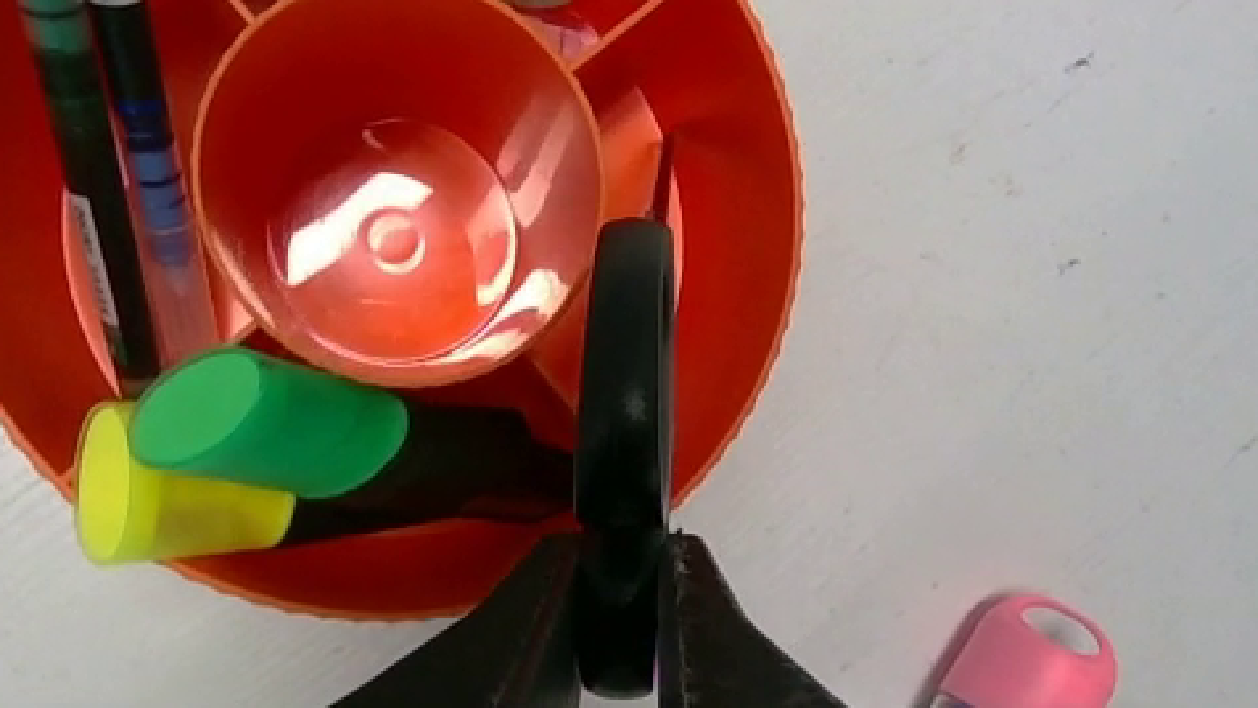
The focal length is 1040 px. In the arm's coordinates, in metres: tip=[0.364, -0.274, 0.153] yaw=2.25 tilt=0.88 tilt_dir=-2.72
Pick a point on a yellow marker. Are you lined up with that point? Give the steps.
Yellow marker: pixel (136, 513)
Spot straight below the gripper: (621, 554)
Gap right in the picture ~ -0.067 m
Gap up in the picture ~ 0.006 m
Picture right, in the arm's axes = (cos(yaw), sin(yaw)) = (cos(2.25), sin(2.25)) = (-0.628, 0.778)
Picture up, in the arm's axes = (-sin(yaw), cos(yaw)) = (-0.778, -0.628)
Move = gap right * picture right + gap up * picture up = -0.067 * (-0.628, 0.778) + 0.006 * (-0.778, -0.628) = (0.037, -0.056) m
Target = tip + move = (0.364, -0.274) + (0.037, -0.056) = (0.401, -0.330) m
Length of the move = sqrt(0.037**2 + (-0.056)**2) = 0.067 m
Lined up (within 0.02 m)? 0.067 >= 0.02, so no
